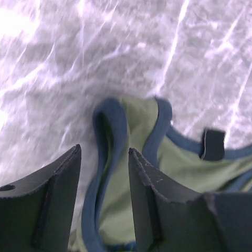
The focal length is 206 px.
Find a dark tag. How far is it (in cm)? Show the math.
Location: (213, 145)
Endpoints: (212, 160), (214, 129)
Span in the image = sqrt((214 - 212)^2 + (160 - 129)^2) = 31 px
True span ≈ 4.0 cm
Depth = focal length * true span / span in the image = 206 * 4.0 / 31 = 26.6 cm
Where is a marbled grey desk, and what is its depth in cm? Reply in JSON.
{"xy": [23, 63], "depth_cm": 16.1}
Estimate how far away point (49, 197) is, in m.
0.078
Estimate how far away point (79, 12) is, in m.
0.160
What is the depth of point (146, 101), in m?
0.205
